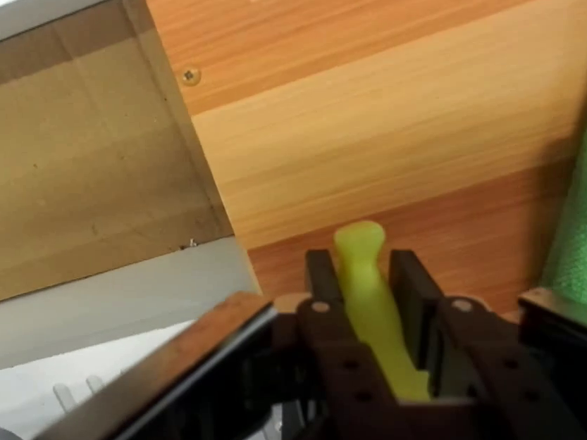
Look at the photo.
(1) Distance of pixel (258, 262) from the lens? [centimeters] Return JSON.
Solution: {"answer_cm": 21.3}
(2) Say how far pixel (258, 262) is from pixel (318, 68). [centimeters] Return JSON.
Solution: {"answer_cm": 8.0}
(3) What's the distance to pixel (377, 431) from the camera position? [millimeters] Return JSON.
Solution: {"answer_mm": 77}
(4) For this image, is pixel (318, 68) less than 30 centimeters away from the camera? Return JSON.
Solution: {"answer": true}
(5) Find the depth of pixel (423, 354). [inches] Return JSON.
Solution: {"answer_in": 5.2}
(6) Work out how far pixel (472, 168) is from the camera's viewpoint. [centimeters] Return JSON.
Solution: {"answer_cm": 19.3}
